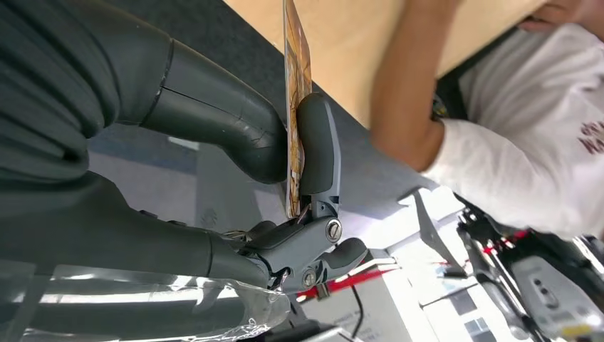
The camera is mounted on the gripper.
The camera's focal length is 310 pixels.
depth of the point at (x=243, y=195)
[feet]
4.3
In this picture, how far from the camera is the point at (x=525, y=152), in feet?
1.9
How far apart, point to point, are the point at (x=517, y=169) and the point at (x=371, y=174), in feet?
7.1
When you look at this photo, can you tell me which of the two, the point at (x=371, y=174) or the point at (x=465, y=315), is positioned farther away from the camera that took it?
point at (x=465, y=315)
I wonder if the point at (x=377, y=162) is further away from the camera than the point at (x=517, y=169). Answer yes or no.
Yes.
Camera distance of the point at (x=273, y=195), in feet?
7.4
